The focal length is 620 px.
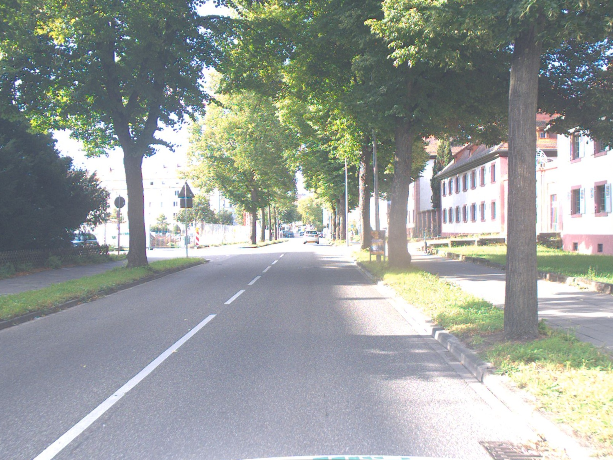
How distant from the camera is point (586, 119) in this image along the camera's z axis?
1757 cm

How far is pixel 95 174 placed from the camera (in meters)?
28.1

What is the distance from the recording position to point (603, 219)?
103 ft

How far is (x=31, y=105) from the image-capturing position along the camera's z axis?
21.5 m

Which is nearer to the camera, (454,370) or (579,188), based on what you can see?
(454,370)

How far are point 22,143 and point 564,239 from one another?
28.9 m

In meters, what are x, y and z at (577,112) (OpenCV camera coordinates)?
(7.50, -3.09, 16.82)

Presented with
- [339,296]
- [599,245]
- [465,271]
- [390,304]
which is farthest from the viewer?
[599,245]

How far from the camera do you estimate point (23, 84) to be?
2019 centimetres

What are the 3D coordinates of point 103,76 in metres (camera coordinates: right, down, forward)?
(-6.08, -4.40, 18.79)

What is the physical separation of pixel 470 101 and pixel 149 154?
10.3 metres

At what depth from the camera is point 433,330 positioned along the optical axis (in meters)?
9.12

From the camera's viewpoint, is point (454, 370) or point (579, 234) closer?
point (454, 370)

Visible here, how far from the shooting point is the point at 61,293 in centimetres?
1396

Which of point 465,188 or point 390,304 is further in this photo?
point 465,188

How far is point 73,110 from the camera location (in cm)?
2150

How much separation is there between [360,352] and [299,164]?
188 feet

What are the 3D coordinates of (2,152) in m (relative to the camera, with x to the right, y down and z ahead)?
(-11.61, -2.81, 24.08)

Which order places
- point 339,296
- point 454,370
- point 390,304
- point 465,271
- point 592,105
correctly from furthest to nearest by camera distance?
1. point 465,271
2. point 592,105
3. point 339,296
4. point 390,304
5. point 454,370

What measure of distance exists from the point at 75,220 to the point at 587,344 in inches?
948

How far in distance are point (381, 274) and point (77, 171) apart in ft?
57.0

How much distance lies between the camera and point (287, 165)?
6598 cm

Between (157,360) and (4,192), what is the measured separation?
17901mm
